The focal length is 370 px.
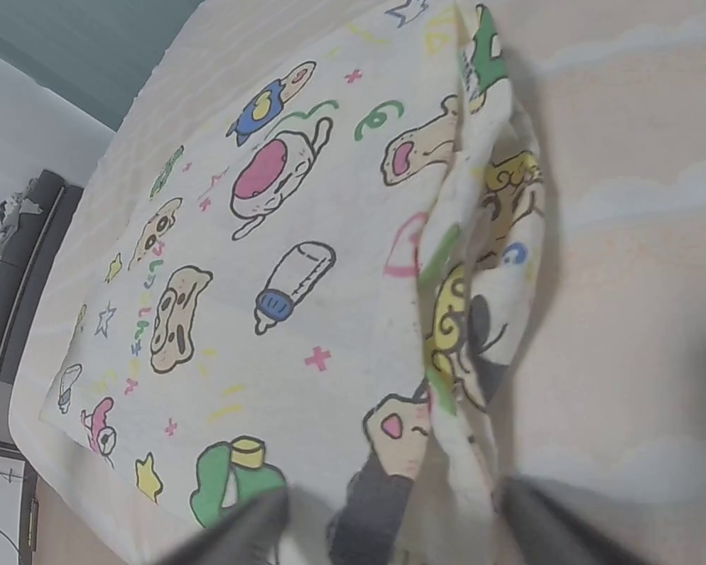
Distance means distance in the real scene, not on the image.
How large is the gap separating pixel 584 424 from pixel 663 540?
35 mm

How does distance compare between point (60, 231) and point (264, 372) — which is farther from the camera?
point (60, 231)

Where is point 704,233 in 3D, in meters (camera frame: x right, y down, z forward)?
(0.096, -0.015, 0.075)

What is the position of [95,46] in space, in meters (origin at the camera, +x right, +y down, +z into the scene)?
(-1.366, -1.241, 1.531)

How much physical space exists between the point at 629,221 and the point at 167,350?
0.594 ft

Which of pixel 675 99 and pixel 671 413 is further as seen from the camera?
pixel 675 99

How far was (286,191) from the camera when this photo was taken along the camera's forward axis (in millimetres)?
148

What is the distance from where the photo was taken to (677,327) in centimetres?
7.2

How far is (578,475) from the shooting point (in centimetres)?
7.3

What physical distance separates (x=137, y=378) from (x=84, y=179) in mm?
2454

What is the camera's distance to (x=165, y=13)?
4.616 ft

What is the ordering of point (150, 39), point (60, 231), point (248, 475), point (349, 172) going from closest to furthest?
1. point (248, 475)
2. point (349, 172)
3. point (150, 39)
4. point (60, 231)

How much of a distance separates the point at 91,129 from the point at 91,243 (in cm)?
217.2

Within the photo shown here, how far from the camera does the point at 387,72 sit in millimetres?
138

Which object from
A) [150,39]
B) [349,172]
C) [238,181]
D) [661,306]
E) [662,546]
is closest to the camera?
[662,546]

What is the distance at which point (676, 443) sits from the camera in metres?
0.062

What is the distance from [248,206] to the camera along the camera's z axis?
6.24 inches

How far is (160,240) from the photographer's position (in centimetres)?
19.4

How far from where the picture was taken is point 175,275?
0.171 meters

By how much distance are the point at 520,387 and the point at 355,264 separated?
5.9 cm

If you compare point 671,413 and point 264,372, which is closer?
point 671,413

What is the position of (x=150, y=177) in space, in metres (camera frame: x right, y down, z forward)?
(-0.237, -0.124, 0.397)

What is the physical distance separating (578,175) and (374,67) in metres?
0.093
